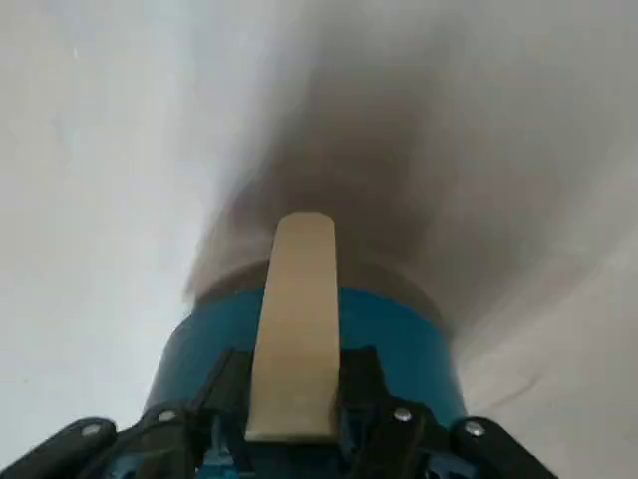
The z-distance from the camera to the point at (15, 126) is 8 in.
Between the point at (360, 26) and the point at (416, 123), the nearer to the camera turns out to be the point at (360, 26).
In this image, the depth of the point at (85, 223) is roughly 10 in.
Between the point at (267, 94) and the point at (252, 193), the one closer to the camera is the point at (267, 94).
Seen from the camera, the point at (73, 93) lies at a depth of 8 in.
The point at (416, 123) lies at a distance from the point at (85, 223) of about 8 in.
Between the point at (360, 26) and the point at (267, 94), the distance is 2 in.
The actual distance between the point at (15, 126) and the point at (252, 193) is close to 5 in.
